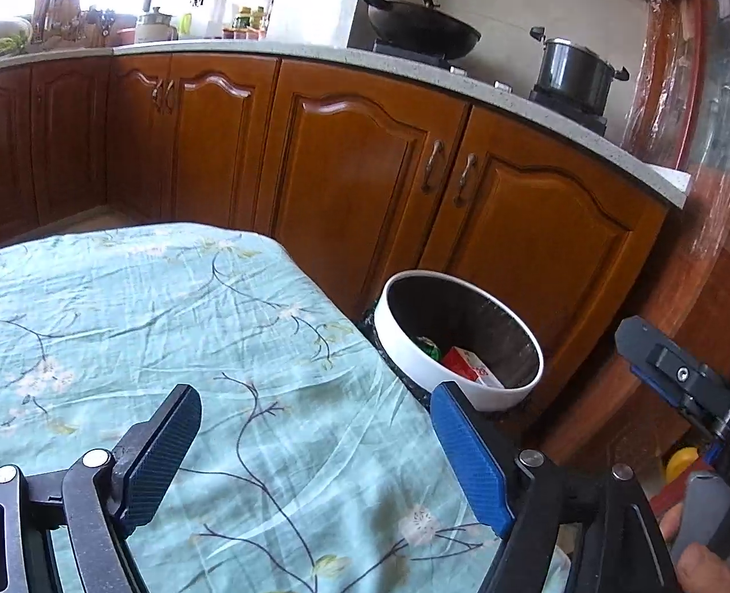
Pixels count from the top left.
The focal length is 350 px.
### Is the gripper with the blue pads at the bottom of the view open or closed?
Open

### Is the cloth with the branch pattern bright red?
No, the cloth is light blue-green.

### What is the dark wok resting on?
A stove on the countertop

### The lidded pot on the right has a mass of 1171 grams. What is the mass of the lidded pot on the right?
1171 grams

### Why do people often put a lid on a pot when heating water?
A lid traps heat and steam, so the water boils faster.

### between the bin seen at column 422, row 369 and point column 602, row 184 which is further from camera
point column 602, row 184

